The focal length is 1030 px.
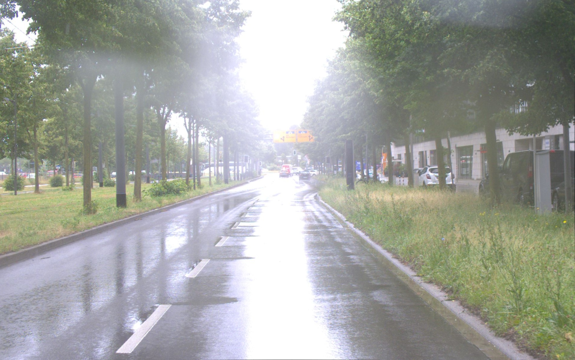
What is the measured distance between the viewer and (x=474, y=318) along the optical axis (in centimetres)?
1017

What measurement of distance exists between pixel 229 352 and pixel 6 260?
8154 millimetres

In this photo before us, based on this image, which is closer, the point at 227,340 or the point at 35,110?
the point at 227,340

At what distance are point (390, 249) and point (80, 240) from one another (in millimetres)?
6365

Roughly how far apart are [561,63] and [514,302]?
1254 cm

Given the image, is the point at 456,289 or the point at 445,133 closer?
the point at 456,289

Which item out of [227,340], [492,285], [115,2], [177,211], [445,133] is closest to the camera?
[227,340]

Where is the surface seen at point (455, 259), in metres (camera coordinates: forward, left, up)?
(13.83, -2.29, -1.12)

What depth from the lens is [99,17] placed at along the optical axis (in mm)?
20638

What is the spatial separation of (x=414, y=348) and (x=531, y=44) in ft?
34.3

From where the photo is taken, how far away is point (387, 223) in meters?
24.0

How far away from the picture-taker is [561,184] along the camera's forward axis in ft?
86.5

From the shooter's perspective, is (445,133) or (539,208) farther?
(445,133)

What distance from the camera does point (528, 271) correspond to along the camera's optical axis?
11.3m

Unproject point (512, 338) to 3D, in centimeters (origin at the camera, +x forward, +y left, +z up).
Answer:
(868, -192, -136)

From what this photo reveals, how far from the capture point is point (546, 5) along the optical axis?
17.5m

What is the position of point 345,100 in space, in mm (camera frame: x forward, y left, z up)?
(57534, -3339, 4186)

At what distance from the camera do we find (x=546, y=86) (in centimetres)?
2298

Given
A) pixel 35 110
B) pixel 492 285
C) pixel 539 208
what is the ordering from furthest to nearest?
pixel 35 110
pixel 539 208
pixel 492 285

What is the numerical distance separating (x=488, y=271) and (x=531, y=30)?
713cm

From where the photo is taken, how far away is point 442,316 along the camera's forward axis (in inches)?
520

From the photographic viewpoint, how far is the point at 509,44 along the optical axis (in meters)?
17.8

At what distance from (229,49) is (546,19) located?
21940 mm
